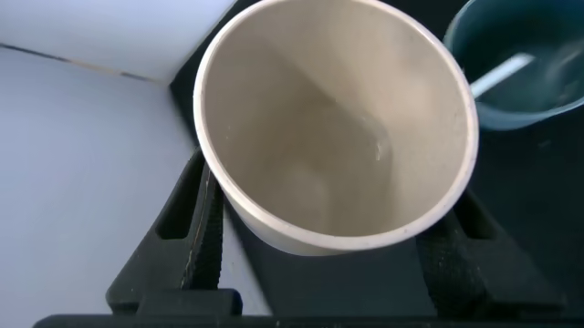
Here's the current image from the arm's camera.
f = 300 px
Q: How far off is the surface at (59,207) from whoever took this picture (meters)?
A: 0.264 m
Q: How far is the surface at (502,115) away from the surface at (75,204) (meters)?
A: 0.338 m
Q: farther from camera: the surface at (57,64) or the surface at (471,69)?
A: the surface at (57,64)
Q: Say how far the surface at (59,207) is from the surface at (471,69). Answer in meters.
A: 0.363 m
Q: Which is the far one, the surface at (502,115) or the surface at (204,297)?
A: the surface at (502,115)
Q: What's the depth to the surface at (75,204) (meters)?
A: 0.274 m
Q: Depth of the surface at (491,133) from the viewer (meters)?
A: 0.232 m
